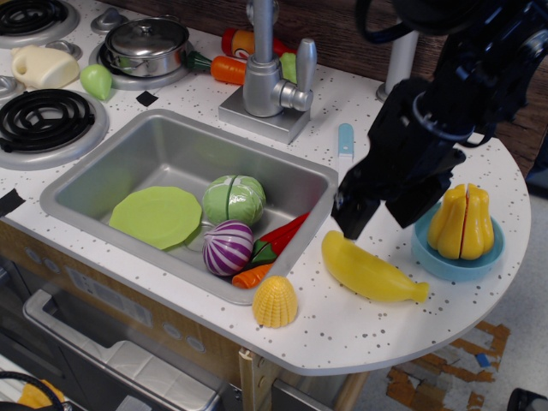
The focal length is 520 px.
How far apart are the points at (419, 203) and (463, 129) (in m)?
0.09
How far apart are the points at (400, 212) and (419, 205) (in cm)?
2.3
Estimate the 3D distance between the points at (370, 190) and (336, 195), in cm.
2.3
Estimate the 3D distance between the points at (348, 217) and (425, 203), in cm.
6.0
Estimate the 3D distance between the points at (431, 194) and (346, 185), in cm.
7.6
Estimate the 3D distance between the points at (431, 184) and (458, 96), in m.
0.09
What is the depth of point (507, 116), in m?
0.31
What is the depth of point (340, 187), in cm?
35.7
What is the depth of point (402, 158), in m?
0.34
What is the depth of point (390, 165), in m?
0.34
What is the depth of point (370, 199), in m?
0.34
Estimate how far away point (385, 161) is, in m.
0.34
